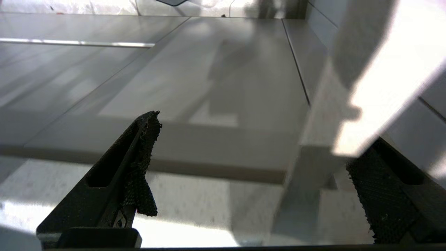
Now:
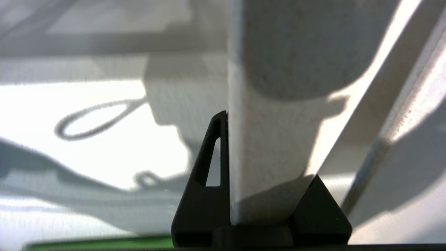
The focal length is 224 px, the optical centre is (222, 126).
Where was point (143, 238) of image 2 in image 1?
out of view
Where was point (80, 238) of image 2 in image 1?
out of view
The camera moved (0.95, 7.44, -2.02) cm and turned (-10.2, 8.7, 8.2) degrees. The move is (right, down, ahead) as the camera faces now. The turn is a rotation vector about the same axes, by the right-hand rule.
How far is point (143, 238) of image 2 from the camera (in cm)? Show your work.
Match in image 1: out of view, so can't triangulate
Estimated depth ≈ 33.8 cm
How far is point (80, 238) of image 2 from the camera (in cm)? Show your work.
Match in image 1: out of view, so can't triangulate
Estimated depth ≈ 32.5 cm
